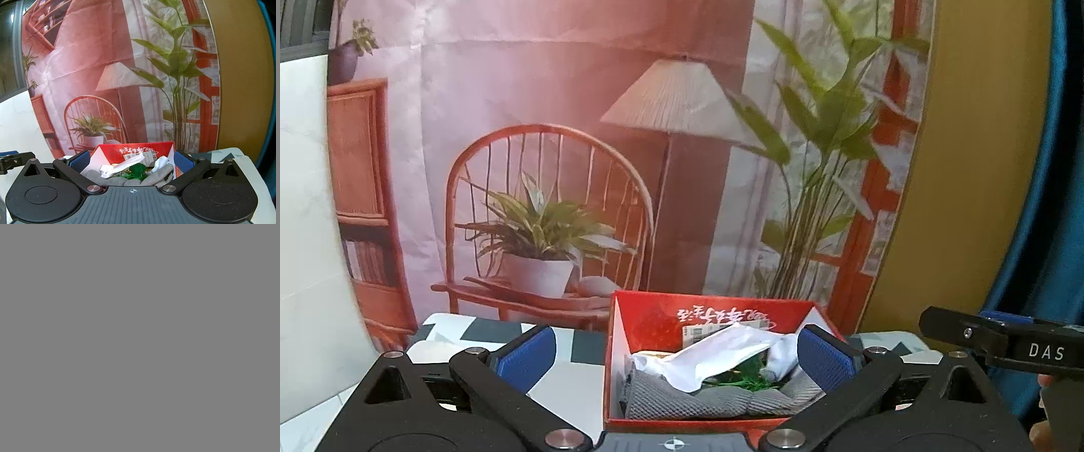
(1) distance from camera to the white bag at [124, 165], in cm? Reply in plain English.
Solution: The white bag at [124, 165] appears at a camera distance of 42.7 cm.
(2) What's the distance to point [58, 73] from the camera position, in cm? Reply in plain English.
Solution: The depth at point [58, 73] is 65.7 cm.
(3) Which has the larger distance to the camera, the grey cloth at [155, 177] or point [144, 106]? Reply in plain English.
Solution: Of the two, the grey cloth at [155, 177] and point [144, 106], the farther is point [144, 106].
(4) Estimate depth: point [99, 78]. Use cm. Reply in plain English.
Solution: Point [99, 78] has a depth from the camera of 62.2 cm.
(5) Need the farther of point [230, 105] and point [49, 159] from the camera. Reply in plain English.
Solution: Of point [230, 105] and point [49, 159], the more distant from the viewpoint is point [49, 159].
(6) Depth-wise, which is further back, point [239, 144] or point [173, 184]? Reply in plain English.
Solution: Of point [239, 144] and point [173, 184], the camera is farther from point [239, 144].
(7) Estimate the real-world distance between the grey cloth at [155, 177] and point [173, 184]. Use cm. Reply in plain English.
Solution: In the real scene, the grey cloth at [155, 177] and point [173, 184] are separated by 31.3 cm, point to point.
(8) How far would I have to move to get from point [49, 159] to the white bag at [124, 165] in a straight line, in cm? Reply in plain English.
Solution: The distance separating point [49, 159] and the white bag at [124, 165] is roughly 101.5 cm.
